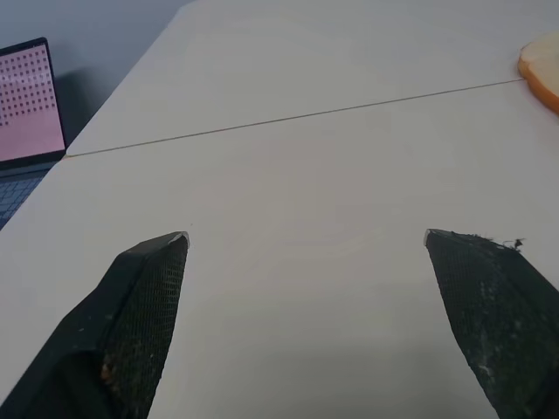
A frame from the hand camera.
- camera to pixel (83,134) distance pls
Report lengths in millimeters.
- Pixel (83,134) has a depth from the camera of 318mm.
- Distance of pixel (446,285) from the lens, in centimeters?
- The depth of pixel (446,285) is 9.0cm.
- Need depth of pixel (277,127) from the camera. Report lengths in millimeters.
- The distance from the camera to pixel (277,127) is 248mm.
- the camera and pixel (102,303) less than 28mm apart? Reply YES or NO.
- NO
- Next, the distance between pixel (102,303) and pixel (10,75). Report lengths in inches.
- The segment joining pixel (102,303) and pixel (10,75) has a length of 37.2in.
